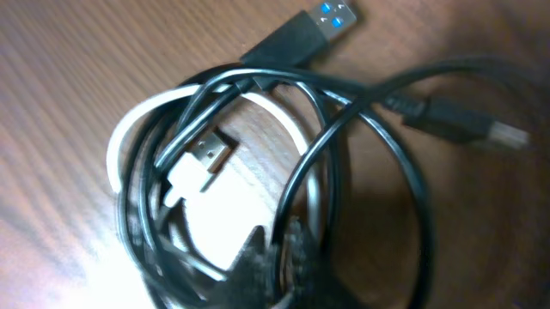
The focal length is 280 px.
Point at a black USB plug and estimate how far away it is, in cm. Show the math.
Pixel: (287, 50)
Endpoints: (286, 22), (313, 57)
Span in the image = √((313 - 286)² + (57 - 22)²) = 44 px
Real span ≈ 1.6 cm
Distance from the camera = focal length × real span / span in the image = 280 × 1.6 / 44 = 10.2 cm
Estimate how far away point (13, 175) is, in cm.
13.0
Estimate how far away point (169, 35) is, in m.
0.116
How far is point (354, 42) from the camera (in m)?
0.104
